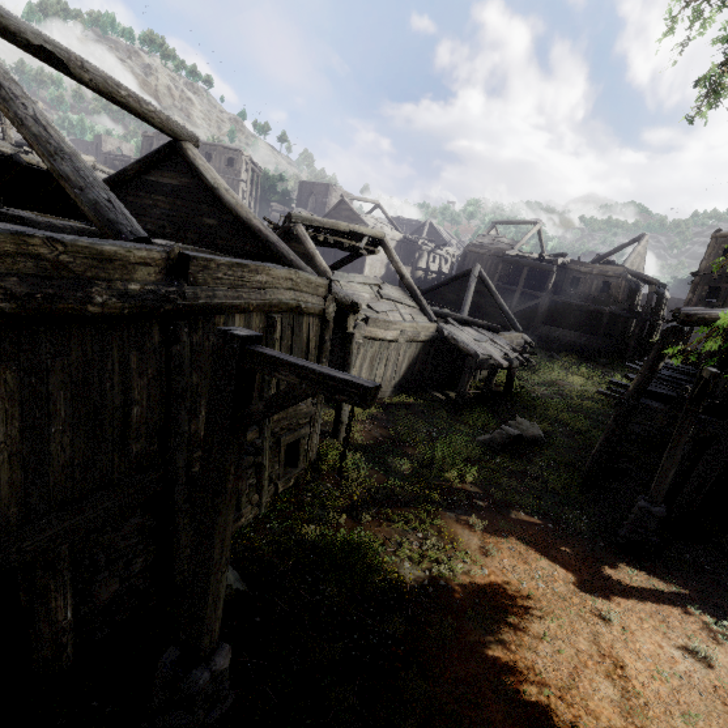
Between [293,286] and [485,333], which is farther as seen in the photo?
[485,333]

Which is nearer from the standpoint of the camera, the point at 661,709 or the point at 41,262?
the point at 41,262

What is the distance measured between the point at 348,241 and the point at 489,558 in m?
13.8

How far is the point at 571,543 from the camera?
9861 mm

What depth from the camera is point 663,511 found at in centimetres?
961

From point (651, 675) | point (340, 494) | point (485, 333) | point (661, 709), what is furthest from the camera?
point (485, 333)

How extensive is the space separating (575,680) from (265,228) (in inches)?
417

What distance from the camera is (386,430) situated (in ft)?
46.7

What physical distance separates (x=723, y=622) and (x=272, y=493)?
31.5 feet

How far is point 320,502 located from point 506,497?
538cm

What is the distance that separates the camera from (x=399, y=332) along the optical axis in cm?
1687

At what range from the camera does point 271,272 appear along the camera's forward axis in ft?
24.8

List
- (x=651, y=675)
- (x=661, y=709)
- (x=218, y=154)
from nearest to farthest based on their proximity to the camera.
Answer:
(x=661, y=709) → (x=651, y=675) → (x=218, y=154)

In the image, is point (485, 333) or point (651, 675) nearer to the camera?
point (651, 675)

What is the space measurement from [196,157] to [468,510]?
11.0 meters

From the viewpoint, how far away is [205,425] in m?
3.88

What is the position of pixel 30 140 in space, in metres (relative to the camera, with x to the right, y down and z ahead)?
(-4.33, -2.90, 5.74)

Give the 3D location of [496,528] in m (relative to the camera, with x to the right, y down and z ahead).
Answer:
(3.22, 4.00, 9.88)

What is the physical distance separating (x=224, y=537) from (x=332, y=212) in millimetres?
46433

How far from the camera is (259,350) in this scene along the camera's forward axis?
359 cm

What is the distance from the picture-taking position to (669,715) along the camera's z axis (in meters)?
5.98

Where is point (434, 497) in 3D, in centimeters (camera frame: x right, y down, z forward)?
(186, 349, 1072)

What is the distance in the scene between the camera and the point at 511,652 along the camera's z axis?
6576 mm
